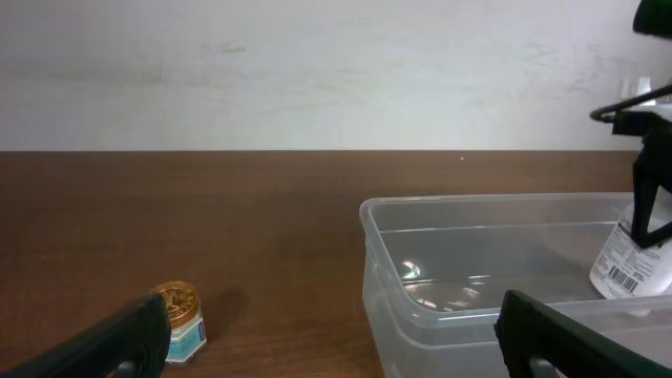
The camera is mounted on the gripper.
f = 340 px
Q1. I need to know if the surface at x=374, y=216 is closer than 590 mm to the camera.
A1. Yes.

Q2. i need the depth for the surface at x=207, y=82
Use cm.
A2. 54.6 cm or so.

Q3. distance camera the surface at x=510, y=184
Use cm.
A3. 57.6 cm or so.

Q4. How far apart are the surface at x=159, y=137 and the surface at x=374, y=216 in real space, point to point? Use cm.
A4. Roughly 44.8 cm.

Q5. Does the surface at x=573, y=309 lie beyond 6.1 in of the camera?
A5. Yes.

